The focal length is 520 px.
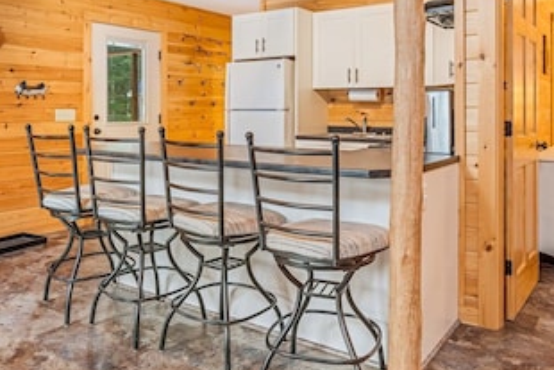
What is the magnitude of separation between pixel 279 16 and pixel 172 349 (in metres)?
3.50

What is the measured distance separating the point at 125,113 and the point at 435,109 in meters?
3.57

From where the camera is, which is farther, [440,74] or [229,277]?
[440,74]

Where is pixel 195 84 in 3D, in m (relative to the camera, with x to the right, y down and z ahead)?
(-0.97, -1.22, 6.20)

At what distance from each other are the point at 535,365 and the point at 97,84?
4.32m

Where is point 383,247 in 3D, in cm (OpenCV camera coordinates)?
(42, 24, 210)

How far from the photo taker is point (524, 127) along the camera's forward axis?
10.2 ft

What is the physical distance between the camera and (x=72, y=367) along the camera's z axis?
7.94 ft

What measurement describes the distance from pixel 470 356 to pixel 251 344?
1.02 meters

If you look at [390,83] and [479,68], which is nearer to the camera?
[479,68]

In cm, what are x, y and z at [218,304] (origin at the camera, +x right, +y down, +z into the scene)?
(-32, 64, 302)

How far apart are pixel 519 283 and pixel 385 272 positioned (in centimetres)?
111

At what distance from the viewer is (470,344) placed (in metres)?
2.64

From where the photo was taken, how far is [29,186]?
4671mm

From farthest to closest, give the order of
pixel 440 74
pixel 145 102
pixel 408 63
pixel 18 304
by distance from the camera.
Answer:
1. pixel 145 102
2. pixel 440 74
3. pixel 18 304
4. pixel 408 63

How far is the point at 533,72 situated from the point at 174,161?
2.41 meters

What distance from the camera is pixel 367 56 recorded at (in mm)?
4820

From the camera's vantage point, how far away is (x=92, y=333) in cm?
277

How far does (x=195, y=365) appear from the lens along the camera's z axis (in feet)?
8.01

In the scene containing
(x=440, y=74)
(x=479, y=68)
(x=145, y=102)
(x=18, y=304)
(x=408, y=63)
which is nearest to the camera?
(x=408, y=63)

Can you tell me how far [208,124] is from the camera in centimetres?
644

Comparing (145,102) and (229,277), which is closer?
(229,277)

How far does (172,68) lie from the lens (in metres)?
5.89
